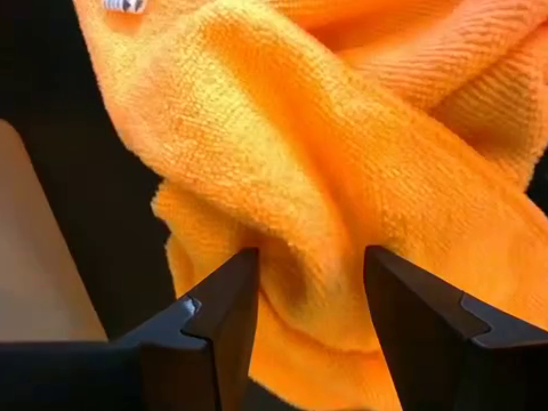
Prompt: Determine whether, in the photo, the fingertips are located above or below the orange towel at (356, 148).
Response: Below.

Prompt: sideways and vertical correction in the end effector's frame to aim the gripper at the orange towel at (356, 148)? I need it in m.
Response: Right by 0.009 m; up by 0.034 m.

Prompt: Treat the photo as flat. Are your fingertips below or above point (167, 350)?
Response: Above.

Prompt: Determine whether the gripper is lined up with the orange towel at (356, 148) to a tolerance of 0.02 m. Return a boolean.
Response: false

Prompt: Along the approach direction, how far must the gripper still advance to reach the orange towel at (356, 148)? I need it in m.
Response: Approximately 0.006 m.

